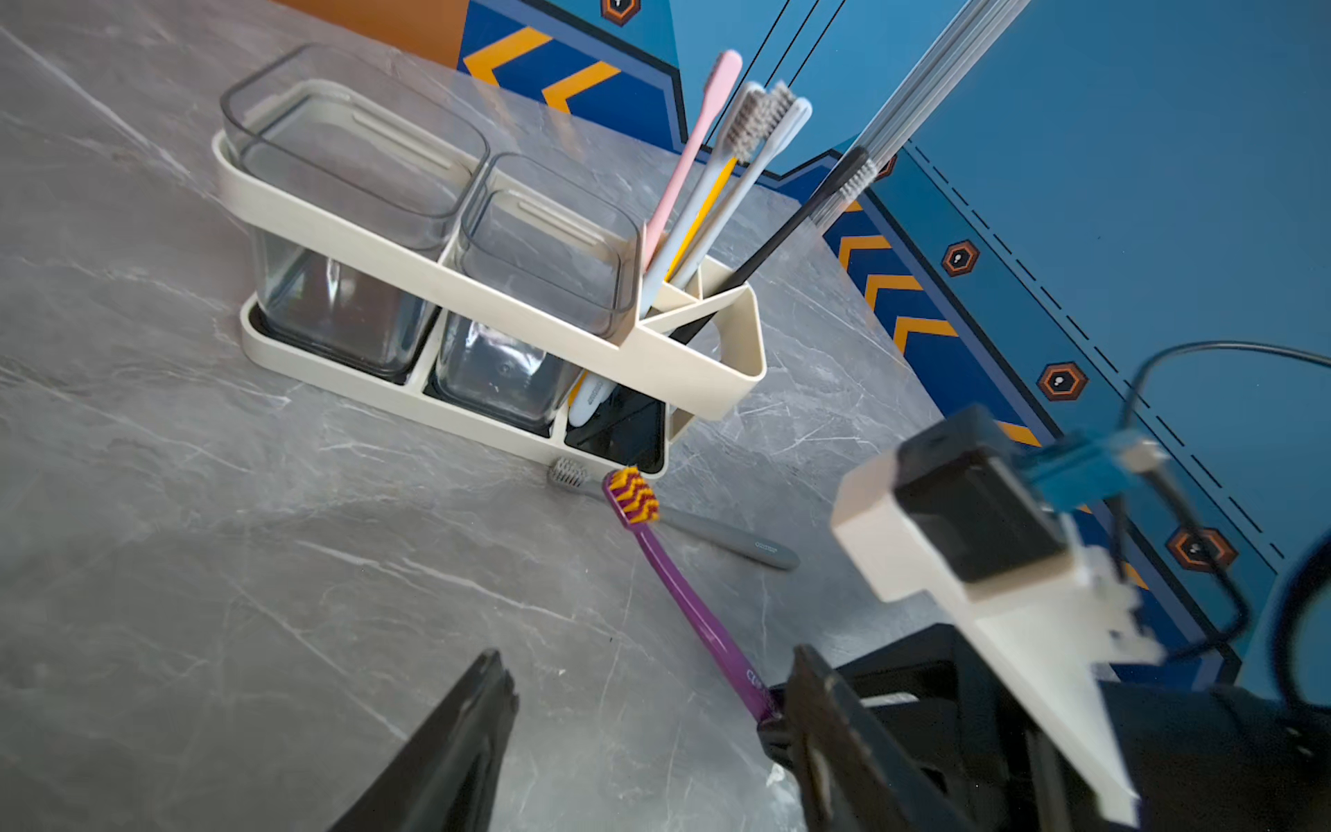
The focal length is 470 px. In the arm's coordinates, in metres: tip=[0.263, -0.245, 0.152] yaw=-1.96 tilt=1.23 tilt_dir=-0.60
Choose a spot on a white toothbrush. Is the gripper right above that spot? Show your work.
White toothbrush: pixel (792, 108)
Going straight down, the gripper lands at: (473, 748)
Offset right in the image ≈ 0.026 m
Offset up in the image ≈ 0.173 m
Image right, in the arm's axes = (cos(yaw), sin(yaw)) = (cos(-1.96), sin(-1.96)) = (-0.379, -0.925)
Image up, in the arm's axes = (-sin(yaw), cos(yaw)) = (0.925, -0.379)
Move = offset right × image right + offset up × image up = 0.026 × (-0.379, -0.925) + 0.173 × (0.925, -0.379) = (0.150, -0.090) m
New position = tip + move = (0.263, -0.245) + (0.150, -0.090) = (0.413, -0.335) m
Length of the move = √(0.150² + (-0.090)²) = 0.175 m
Lined up (within 0.02 m)? 0.175 ≥ 0.02, so no
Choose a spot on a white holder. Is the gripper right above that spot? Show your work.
White holder: pixel (635, 356)
Going straight down, the gripper lands at: (473, 748)
Offset right in the image ≈ 0.013 m
Offset up in the image ≈ 0.126 m
Image right, in the arm's axes = (cos(yaw), sin(yaw)) = (cos(-1.96), sin(-1.96)) = (-0.379, -0.925)
Image up, in the arm's axes = (-sin(yaw), cos(yaw)) = (0.925, -0.379)
Move = offset right × image right + offset up × image up = 0.013 × (-0.379, -0.925) + 0.126 × (0.925, -0.379) = (0.112, -0.060) m
New position = tip + move = (0.263, -0.245) + (0.112, -0.060) = (0.375, -0.305) m
Length of the move = √(0.112² + (-0.060)²) = 0.127 m
Lined up (within 0.02 m)? 0.127 ≥ 0.02, so no
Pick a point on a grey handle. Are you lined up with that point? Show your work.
Grey handle: pixel (732, 539)
Going straight down, the gripper lands at: (473, 748)
Offset right in the image ≈ 0.137 m
Offset up in the image ≈ 0.112 m
Image right, in the arm's axes = (cos(yaw), sin(yaw)) = (cos(-1.96), sin(-1.96)) = (-0.379, -0.925)
Image up, in the arm's axes = (-sin(yaw), cos(yaw)) = (0.925, -0.379)
Move = offset right × image right + offset up × image up = 0.137 × (-0.379, -0.925) + 0.112 × (0.925, -0.379) = (0.052, -0.169) m
New position = tip + move = (0.263, -0.245) + (0.052, -0.169) = (0.315, -0.414) m
Length of the move = √(0.052² + (-0.169)²) = 0.177 m
Lined up (within 0.02 m)? 0.177 ≥ 0.02, so no
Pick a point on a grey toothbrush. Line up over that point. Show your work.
Grey toothbrush: pixel (570, 478)
Going straight down, the gripper lands at: (473, 748)
Offset right in the image ≈ 0.021 m
Offset up in the image ≈ 0.118 m
Image right, in the arm's axes = (cos(yaw), sin(yaw)) = (cos(-1.96), sin(-1.96)) = (-0.379, -0.925)
Image up, in the arm's axes = (-sin(yaw), cos(yaw)) = (0.925, -0.379)
Move = offset right × image right + offset up × image up = 0.021 × (-0.379, -0.925) + 0.118 × (0.925, -0.379) = (0.101, -0.064) m
New position = tip + move = (0.263, -0.245) + (0.101, -0.064) = (0.364, -0.309) m
Length of the move = √(0.101² + (-0.064)²) = 0.120 m
Lined up to begin with (within 0.02 m)? 0.120 ≥ 0.02, so no
